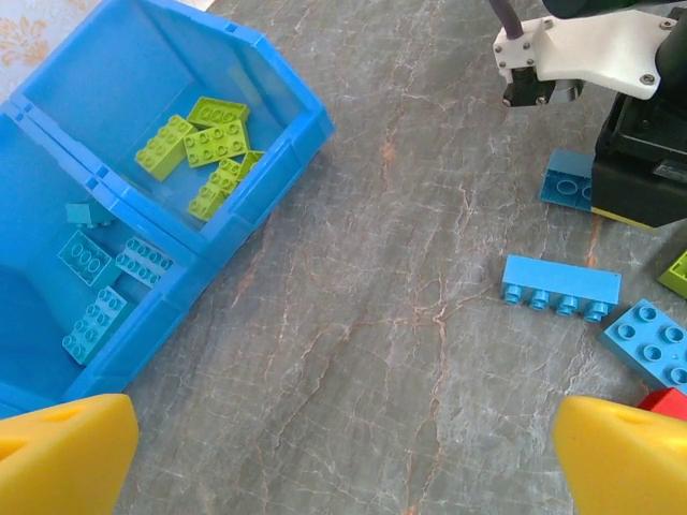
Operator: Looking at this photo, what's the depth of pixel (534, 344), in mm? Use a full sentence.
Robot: Seen from the camera, pixel (534, 344) lies at a depth of 273 mm.
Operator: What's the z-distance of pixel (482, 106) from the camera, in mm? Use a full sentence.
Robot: The estimated depth of pixel (482, 106) from the camera is 353 mm.
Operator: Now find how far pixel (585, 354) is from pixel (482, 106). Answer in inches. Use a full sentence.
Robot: A string stretched from pixel (482, 106) to pixel (585, 354) would measure 8 in.
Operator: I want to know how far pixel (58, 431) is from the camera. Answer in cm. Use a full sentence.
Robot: The distance between the lens and pixel (58, 431) is 7 cm.
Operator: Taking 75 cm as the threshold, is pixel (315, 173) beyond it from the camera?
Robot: No
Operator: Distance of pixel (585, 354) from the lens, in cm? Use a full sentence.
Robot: In camera coordinates, pixel (585, 354) has a depth of 26 cm.
